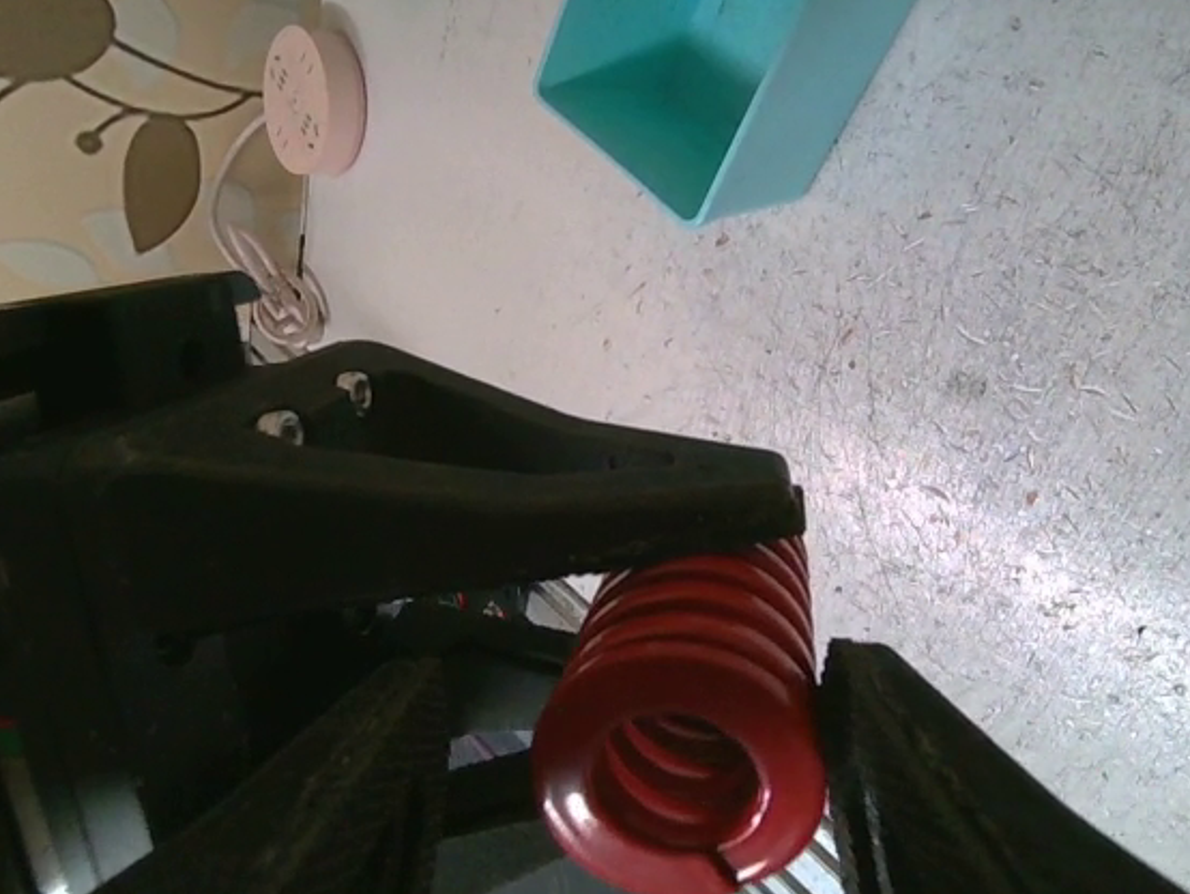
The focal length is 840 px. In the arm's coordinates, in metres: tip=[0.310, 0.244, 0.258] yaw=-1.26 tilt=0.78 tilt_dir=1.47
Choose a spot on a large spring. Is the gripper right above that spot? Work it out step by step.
Large spring: pixel (679, 772)
Spot straight below the gripper: (616, 690)
Offset right in the picture ≈ 0.005 m
Offset up in the picture ≈ -0.009 m
Picture right, in the arm's axes = (cos(yaw), sin(yaw)) = (cos(-1.26), sin(-1.26)) = (0.306, -0.952)
Picture up, in the arm's axes = (-sin(yaw), cos(yaw)) = (0.952, 0.306)
Move = offset right · picture right + offset up · picture up = 0.005 · (0.306, -0.952) + (-0.009) · (0.952, 0.306) = (-0.007, -0.008) m
Target = tip + move = (0.310, 0.244) + (-0.007, -0.008) = (0.303, 0.236) m
Length of the move = √((-0.007)² + (-0.008)²) = 0.011 m
Lined up (within 0.02 m)? 0.011 < 0.02, so yes
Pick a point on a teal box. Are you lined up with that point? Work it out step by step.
Teal box: pixel (731, 20)
Spot straight below the gripper: (616, 690)
Offset right in the picture ≈ -0.162 m, after correcting for the viewing angle (in raw pixels, the point is right of the landing spot)
Offset up in the picture ≈ 0.147 m
Picture right, in the arm's axes = (cos(yaw), sin(yaw)) = (cos(-1.26), sin(-1.26)) = (0.306, -0.952)
Picture up, in the arm's axes = (-sin(yaw), cos(yaw)) = (0.952, 0.306)
Move = offset right · picture right + offset up · picture up = -0.162 · (0.306, -0.952) + 0.147 · (0.952, 0.306) = (0.090, 0.199) m
Target = tip + move = (0.310, 0.244) + (0.090, 0.199) = (0.400, 0.443) m
Length of the move = √(0.090² + 0.199²) = 0.218 m
Lined up (within 0.02 m)? 0.218 ≥ 0.02, so no
